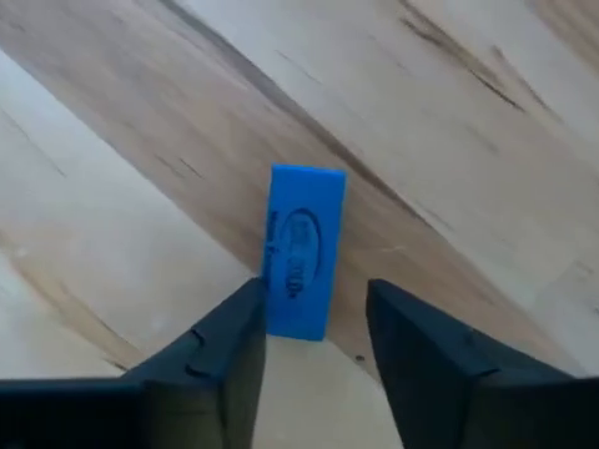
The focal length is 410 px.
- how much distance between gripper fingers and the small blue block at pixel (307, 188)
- My estimate: 0.03 m.
